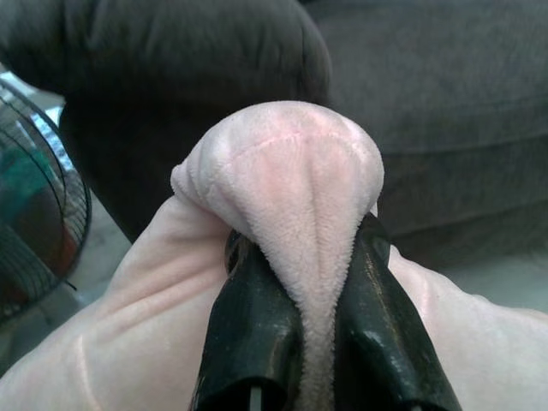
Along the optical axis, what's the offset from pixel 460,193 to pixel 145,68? Estimated -6.5 inches.
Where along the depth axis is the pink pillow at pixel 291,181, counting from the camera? Close to 2.5 inches.
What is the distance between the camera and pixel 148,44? Roughly 9.2 inches from the viewpoint.
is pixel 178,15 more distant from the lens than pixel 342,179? yes
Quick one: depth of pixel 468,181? The depth is 15.7 inches.
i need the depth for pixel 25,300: About 16.9 inches.
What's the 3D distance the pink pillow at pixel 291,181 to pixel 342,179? Approximately 0.4 inches.
